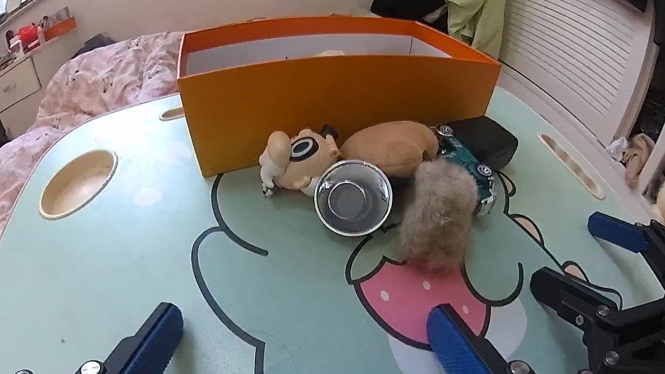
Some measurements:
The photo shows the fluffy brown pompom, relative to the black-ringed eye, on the right.
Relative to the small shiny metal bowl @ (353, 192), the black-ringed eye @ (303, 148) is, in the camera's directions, 2 cm to the left, 2 cm up and 0 cm back.
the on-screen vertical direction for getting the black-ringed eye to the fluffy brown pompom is down
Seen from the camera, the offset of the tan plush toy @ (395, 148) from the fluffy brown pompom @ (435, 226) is 1 cm to the left, 4 cm up and 2 cm forward.
